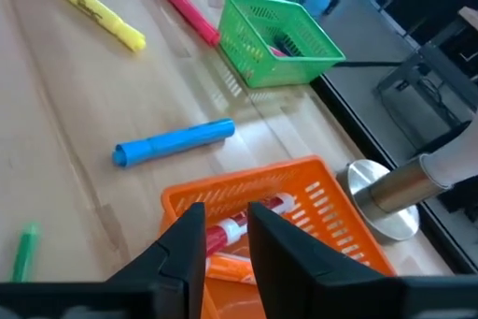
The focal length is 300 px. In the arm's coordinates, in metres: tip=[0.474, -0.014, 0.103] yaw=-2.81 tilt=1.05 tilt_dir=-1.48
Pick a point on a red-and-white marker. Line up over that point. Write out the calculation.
Red-and-white marker: at (228, 229)
Going straight down, the gripper lands at: (153, 294)
Offset right in the image ≈ 0.040 m
Offset up in the image ≈ 0.038 m
Image right, in the arm's axes = (cos(yaw), sin(yaw)) = (cos(-2.81), sin(-2.81)) = (-0.946, -0.326)
Image up, in the arm's axes = (-sin(yaw), cos(yaw)) = (0.326, -0.946)
Move = offset right * image right + offset up * image up = 0.040 * (-0.946, -0.326) + 0.038 * (0.326, -0.946) = (-0.025, -0.049) m
Target = tip + move = (0.474, -0.014) + (-0.025, -0.049) = (0.449, -0.063) m
Distance to move = sqrt((-0.025)^2 + (-0.049)^2) = 0.055 m
Lined up to begin with (within 0.02 m)? 0.055 >= 0.02, so no
